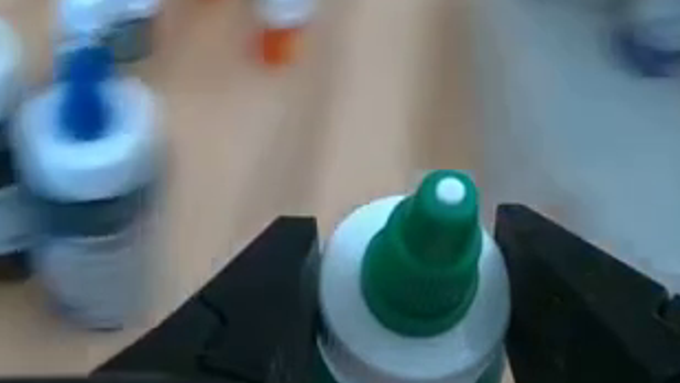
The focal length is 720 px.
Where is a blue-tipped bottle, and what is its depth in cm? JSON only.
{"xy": [86, 133], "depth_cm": 15.5}
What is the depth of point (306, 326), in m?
0.085
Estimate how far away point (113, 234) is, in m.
0.175
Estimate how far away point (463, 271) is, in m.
0.084
